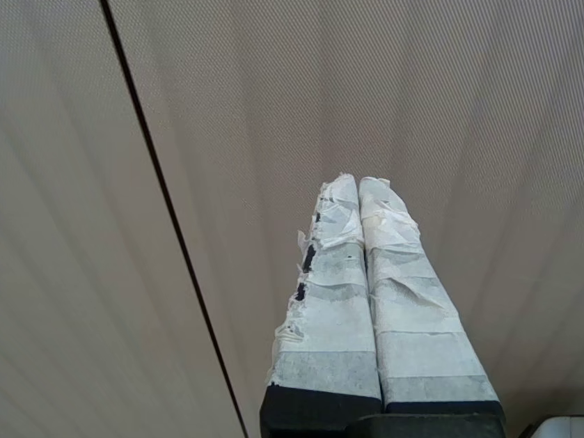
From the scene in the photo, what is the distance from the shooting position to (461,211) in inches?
12.59

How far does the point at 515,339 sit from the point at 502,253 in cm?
13.2

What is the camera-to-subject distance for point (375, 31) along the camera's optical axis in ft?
0.782

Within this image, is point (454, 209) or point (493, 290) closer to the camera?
point (454, 209)

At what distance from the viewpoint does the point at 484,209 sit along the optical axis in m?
0.318

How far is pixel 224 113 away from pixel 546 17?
184 mm

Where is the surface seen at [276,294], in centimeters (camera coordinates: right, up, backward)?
(-1.3, -6.5, -39.3)

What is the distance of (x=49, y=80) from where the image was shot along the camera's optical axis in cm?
26.8

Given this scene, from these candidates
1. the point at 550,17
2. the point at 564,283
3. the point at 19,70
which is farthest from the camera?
the point at 564,283

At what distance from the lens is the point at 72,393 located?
52.7 centimetres

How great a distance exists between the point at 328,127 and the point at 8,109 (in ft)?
0.632

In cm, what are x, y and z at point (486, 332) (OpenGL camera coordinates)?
(18.7, -10.9, -42.3)

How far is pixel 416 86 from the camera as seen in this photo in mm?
258

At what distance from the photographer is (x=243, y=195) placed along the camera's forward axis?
318 millimetres

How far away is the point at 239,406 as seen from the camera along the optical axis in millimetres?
540

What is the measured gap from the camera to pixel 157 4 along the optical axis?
23.5 cm

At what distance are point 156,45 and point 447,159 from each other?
0.188m

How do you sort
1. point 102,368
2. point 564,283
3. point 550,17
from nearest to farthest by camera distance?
point 550,17, point 564,283, point 102,368

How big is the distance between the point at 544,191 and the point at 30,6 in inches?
12.97

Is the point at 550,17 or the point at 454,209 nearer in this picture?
the point at 550,17

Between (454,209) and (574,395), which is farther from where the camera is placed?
(574,395)

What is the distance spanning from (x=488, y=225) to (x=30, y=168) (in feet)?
1.058

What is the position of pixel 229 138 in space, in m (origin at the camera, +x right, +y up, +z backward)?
(-0.039, 0.051, -0.287)
